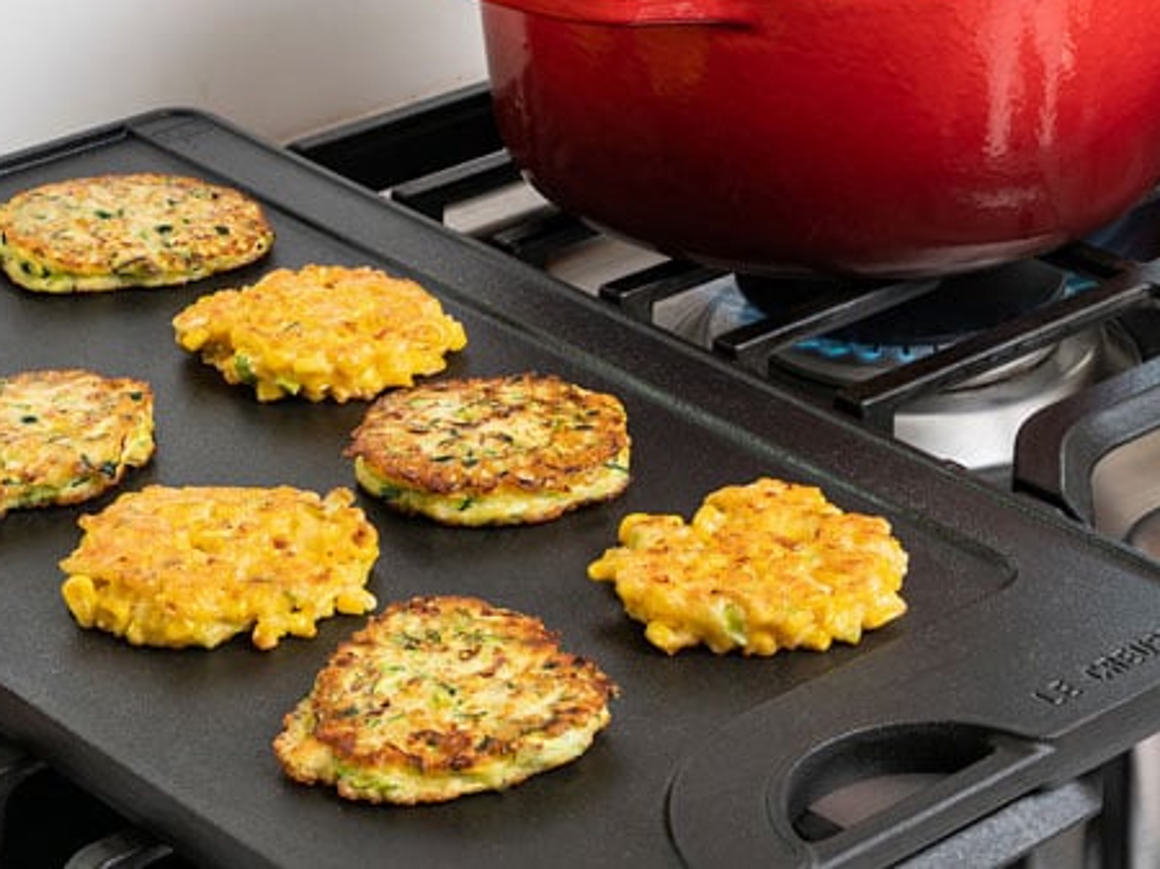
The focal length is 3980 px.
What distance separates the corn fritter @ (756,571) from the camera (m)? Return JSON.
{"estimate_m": 1.150}

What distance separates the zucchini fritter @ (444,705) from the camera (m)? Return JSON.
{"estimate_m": 1.104}

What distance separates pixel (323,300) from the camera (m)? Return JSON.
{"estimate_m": 1.289}

